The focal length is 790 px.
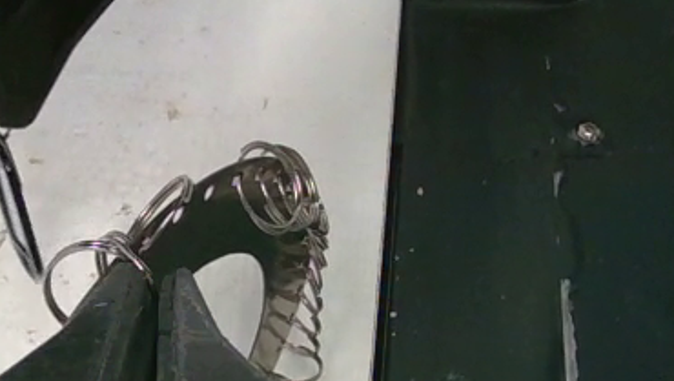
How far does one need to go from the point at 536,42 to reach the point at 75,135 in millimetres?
217

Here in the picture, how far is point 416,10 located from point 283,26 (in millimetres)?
65

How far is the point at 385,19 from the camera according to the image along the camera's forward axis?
15.52 inches

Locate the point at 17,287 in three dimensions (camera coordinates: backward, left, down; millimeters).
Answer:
(-300, 128, 39)

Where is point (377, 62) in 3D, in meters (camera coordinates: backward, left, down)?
(-0.378, -0.017, -0.060)

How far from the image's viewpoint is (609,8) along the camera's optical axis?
0.402 metres

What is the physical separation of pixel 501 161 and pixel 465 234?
0.040m

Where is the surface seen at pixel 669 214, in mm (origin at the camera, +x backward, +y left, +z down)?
(-336, -126, 9)

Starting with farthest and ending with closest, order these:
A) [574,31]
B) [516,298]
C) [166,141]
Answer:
[574,31]
[166,141]
[516,298]

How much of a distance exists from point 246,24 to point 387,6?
0.228 feet

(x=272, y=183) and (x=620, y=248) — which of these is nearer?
(x=272, y=183)

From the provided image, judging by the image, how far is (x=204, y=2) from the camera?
1.305 ft

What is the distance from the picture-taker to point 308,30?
0.388 m

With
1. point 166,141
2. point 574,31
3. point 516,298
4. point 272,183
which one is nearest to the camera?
point 272,183

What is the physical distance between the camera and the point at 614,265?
0.320 metres

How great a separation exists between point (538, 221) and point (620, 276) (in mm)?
35

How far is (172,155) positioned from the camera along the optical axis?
0.341 m

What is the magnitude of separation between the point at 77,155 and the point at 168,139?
42mm

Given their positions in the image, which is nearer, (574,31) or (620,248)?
(620,248)

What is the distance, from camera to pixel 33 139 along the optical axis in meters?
0.343

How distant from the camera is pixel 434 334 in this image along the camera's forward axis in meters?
0.300

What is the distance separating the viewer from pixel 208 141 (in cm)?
34.7
